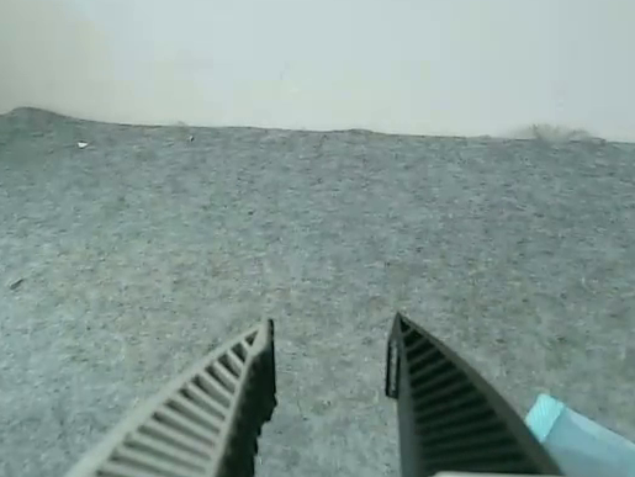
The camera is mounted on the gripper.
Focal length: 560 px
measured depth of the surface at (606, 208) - 38.3 centimeters
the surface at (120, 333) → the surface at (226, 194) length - 14.2 centimeters
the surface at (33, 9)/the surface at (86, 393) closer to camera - the surface at (86, 393)
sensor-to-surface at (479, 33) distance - 42.8 centimeters
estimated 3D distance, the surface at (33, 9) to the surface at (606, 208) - 47.9 centimeters
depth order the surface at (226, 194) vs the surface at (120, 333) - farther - the surface at (226, 194)
